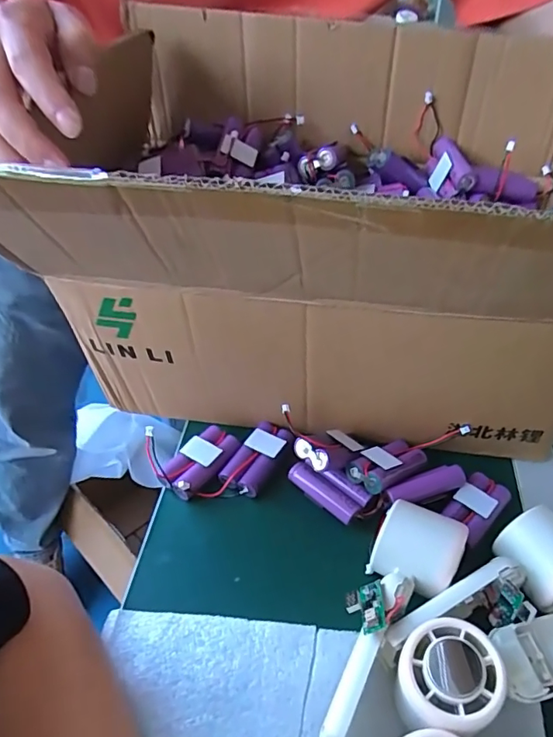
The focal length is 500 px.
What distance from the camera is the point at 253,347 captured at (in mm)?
390

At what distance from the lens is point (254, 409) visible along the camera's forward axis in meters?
0.442

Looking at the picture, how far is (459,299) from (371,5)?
329mm

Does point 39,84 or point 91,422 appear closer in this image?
point 39,84

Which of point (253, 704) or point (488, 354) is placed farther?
point (488, 354)

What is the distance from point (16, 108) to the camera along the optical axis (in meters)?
0.315

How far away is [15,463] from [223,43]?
2.317 feet

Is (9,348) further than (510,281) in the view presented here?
Yes

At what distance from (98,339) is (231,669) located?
0.259m

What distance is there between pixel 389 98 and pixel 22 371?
58.1 centimetres

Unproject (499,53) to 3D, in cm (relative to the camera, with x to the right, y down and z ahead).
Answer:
(19.4, -26.6, 43.9)

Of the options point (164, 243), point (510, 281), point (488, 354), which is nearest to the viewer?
point (510, 281)

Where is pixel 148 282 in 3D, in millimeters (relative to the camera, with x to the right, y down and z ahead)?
(-82, -54, 352)

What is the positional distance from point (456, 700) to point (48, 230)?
33.8 centimetres

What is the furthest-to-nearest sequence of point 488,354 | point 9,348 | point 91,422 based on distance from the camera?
point 91,422, point 9,348, point 488,354

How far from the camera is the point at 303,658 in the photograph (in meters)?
0.301

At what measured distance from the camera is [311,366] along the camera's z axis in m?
0.391

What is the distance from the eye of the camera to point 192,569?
363 mm

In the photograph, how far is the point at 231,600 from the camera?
13.36 inches

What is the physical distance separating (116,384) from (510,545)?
1.114ft

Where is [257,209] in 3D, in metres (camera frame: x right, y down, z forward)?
(-0.007, -0.075, 0.255)

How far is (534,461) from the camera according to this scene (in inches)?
16.51

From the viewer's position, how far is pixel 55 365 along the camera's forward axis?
76.9 cm
